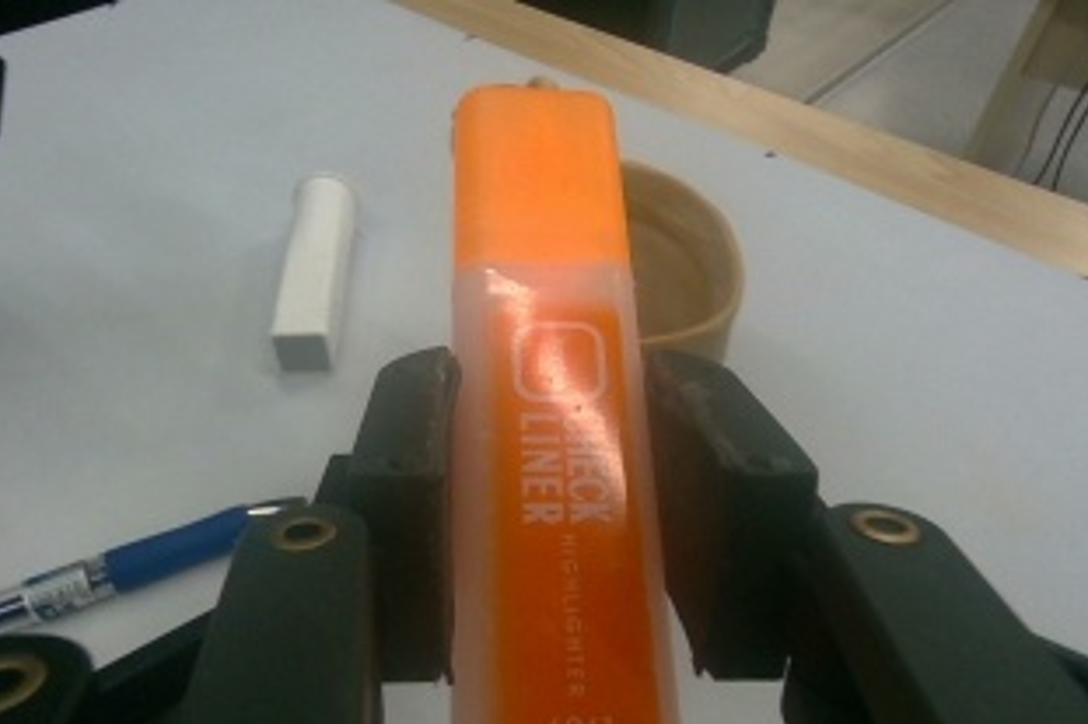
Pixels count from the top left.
What's the range from the camera to the white eraser-like block? (Unit: mm) Format: JSON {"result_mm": 265}
How wide is the white eraser-like block, so I know how far to open the claw? (Unit: mm) Format: JSON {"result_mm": 21}
